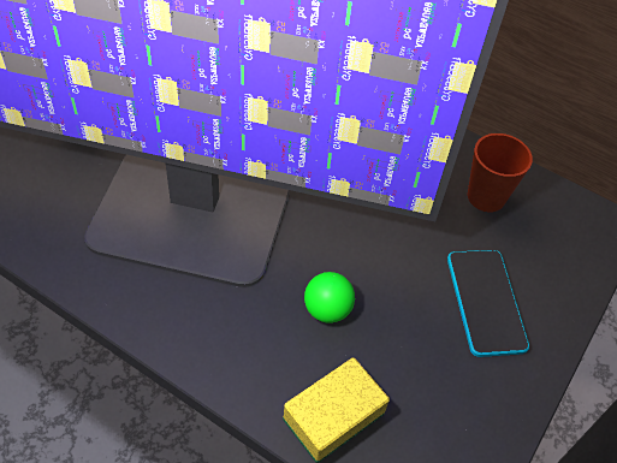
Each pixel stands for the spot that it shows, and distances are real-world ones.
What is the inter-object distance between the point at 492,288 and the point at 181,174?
0.391m

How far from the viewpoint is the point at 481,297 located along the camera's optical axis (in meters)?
0.881

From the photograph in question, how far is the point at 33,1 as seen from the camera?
0.713 metres

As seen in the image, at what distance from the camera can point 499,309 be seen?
2.864 feet

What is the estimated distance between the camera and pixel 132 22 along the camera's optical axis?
70.5cm

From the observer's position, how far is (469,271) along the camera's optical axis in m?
0.903

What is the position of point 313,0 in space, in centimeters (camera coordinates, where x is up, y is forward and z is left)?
(19.7, 64.1, -0.4)

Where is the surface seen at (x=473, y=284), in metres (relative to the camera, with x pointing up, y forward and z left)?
(-0.063, 0.892, -0.196)

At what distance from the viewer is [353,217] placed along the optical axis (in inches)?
37.44

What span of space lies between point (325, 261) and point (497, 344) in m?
0.222

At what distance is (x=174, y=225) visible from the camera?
912mm

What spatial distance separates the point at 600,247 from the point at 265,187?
1.418 ft

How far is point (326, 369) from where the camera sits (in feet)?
2.697

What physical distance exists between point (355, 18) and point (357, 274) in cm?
34.6

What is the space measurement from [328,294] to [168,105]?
0.857ft

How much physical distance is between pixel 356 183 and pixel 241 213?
0.597 feet

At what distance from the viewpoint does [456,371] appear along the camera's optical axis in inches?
32.72

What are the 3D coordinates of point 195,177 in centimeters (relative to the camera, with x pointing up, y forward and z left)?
(6.3, 88.2, 13.2)
